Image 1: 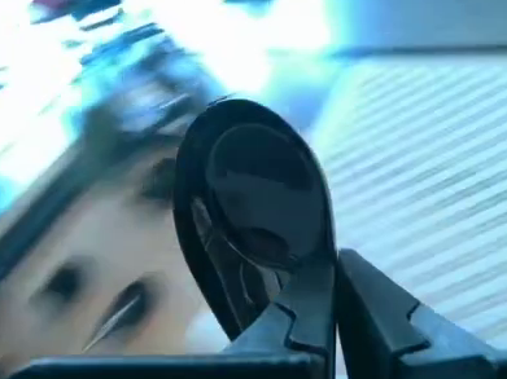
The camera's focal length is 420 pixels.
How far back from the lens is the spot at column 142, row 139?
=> 27.9 inches
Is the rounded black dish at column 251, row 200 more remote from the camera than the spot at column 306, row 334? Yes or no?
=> Yes
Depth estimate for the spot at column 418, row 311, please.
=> 2.7 inches
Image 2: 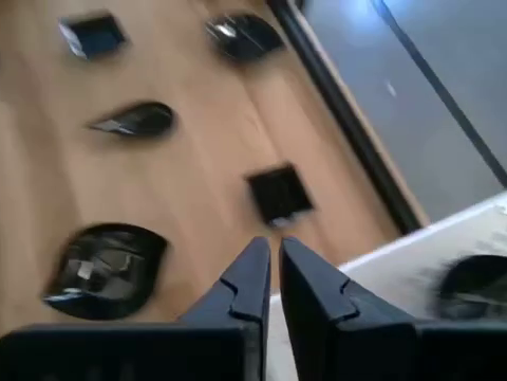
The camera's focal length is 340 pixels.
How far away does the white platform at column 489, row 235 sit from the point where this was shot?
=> 9.1 inches
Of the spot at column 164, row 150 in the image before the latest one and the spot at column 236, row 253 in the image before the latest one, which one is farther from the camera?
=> The spot at column 164, row 150 in the image before the latest one
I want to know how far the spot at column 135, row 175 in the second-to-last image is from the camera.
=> 26.7 inches
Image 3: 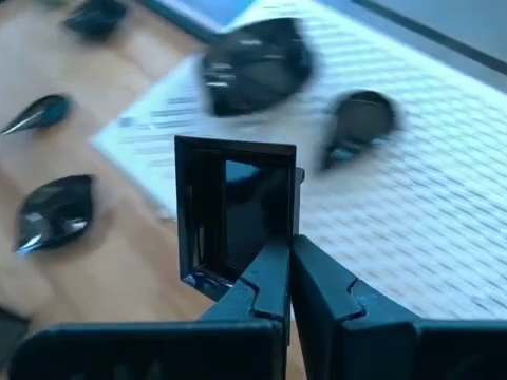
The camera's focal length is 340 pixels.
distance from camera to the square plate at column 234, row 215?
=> 5.0 inches
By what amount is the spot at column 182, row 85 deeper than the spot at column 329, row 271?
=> 8.1 inches
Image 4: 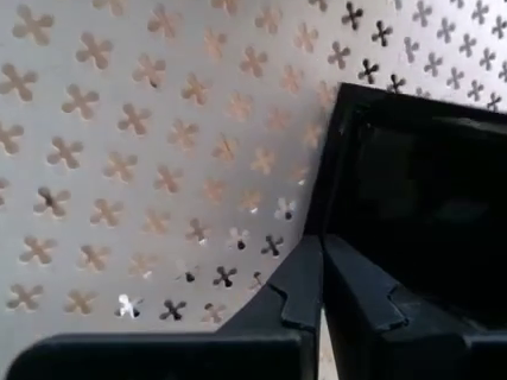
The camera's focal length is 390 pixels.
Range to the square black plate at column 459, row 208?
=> 4.1 inches
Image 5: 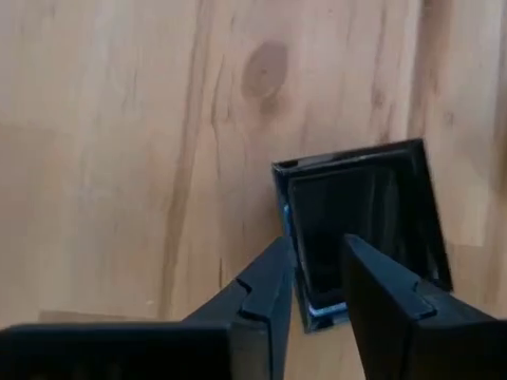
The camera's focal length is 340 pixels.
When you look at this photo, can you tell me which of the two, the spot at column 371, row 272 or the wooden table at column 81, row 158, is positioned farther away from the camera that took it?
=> The wooden table at column 81, row 158
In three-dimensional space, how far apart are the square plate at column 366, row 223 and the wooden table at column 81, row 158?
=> 4.3 inches
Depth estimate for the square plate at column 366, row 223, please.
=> 5.1 inches
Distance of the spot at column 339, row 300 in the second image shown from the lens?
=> 2.6 inches
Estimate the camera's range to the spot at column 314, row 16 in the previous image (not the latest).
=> 3.9 inches
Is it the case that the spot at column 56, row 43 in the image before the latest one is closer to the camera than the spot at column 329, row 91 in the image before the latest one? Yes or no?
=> Yes
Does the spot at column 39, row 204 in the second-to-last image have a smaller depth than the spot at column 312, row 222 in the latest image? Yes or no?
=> Yes
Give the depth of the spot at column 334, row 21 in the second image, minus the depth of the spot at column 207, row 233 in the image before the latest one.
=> 71.8 inches
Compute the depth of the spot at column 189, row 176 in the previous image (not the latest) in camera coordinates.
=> 3.9 inches
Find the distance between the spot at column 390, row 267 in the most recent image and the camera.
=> 3.0 inches
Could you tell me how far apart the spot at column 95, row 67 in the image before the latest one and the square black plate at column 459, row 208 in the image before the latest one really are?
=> 3.9 inches
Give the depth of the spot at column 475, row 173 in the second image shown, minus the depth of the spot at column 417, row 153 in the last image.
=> 60.2 inches
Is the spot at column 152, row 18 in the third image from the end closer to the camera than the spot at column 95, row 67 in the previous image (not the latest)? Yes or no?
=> No
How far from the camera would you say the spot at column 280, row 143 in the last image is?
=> 5.5 inches
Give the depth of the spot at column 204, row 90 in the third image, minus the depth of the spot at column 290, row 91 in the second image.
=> -6.9 inches
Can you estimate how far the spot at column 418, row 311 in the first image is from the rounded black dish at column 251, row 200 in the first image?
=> 2.5 inches
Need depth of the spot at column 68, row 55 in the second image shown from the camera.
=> 16.1 inches
